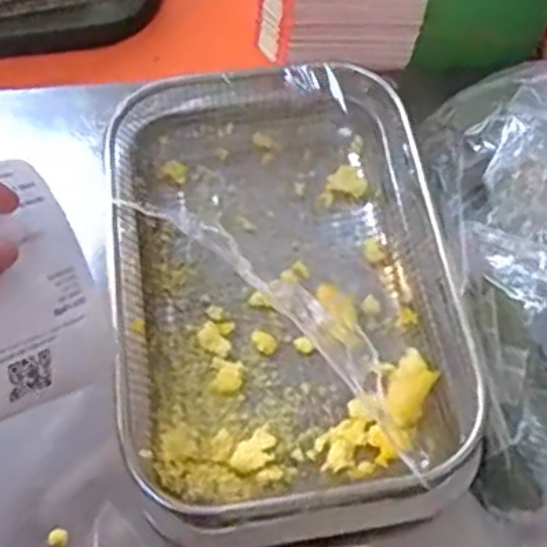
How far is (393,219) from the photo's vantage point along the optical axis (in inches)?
22.75

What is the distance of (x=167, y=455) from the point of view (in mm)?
504

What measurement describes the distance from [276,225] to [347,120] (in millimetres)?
97

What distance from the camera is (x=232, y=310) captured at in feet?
1.861

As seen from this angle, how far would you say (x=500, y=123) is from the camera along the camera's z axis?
1.690 ft

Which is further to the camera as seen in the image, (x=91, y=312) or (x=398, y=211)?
(x=398, y=211)

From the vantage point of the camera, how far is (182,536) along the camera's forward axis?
1.586 ft

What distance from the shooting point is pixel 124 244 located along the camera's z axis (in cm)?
53.7

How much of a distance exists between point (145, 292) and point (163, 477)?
0.119 m

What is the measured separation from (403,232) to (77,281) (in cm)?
26.5

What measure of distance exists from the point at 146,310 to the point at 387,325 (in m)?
0.162

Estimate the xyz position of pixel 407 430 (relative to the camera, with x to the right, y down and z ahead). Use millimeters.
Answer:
(82, 93, 518)

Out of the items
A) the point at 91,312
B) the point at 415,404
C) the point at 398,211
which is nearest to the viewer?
the point at 91,312

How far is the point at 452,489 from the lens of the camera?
49.7cm

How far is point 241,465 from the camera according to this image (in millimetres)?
511

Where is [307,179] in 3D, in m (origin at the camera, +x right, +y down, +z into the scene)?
(0.026, -0.071, 0.605)

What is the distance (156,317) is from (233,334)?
5.3cm

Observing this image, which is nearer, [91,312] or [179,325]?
[91,312]

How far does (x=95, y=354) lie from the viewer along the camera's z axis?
399 millimetres

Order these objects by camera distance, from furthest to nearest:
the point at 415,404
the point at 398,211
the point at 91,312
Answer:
the point at 398,211, the point at 415,404, the point at 91,312

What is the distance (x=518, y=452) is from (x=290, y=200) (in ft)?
0.765

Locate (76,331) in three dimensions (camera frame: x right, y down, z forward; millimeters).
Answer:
(-90, 25, 381)
